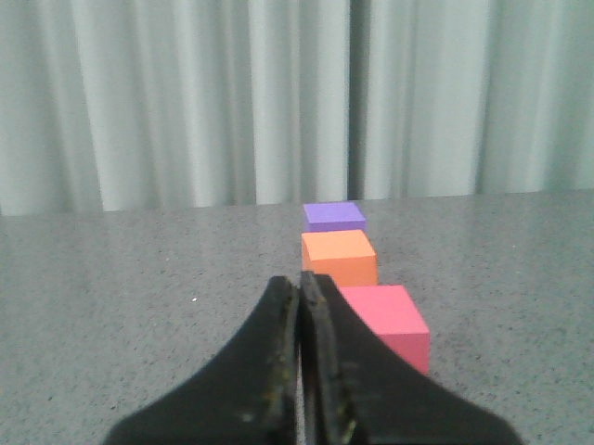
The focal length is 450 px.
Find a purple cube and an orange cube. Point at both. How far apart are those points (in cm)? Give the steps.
Purple cube: pixel (325, 217), depth: about 49.3 cm
Orange cube: pixel (343, 254), depth: about 40.0 cm
Gap in the image plane: about 3.1 cm
Depth gap = 49.3 - 40.0 = 9.3 cm
Distance = sqrt(gap in the image plane^2 + depth gap^2) = sqrt(3.1^2 + 9.3^2) = 9.8 cm
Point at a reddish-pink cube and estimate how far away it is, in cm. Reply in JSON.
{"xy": [386, 308], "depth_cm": 32.1}
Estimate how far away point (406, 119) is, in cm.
73.2
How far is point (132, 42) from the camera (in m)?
0.658
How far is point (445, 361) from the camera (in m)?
0.359
